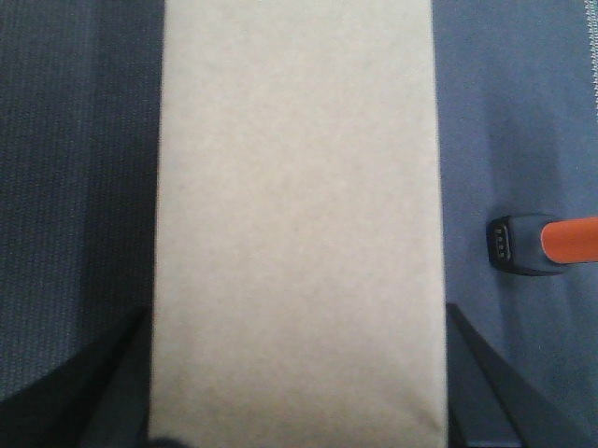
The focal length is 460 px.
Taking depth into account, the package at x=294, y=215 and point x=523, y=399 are 45 millimetres apart.
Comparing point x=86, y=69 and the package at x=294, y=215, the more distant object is point x=86, y=69.
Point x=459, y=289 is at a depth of 310 millimetres.
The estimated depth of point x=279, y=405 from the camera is 73 millimetres.
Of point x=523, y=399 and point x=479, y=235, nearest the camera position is point x=523, y=399.
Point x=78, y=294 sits 186 millimetres from the camera.
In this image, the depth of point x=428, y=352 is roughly 75 millimetres.
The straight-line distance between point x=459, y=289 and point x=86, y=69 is 256 millimetres.
